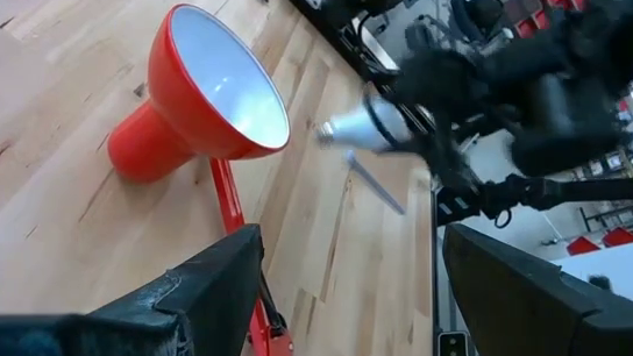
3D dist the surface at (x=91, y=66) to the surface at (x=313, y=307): 13 in
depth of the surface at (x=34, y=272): 10 in
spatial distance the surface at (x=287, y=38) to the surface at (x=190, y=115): 16 in
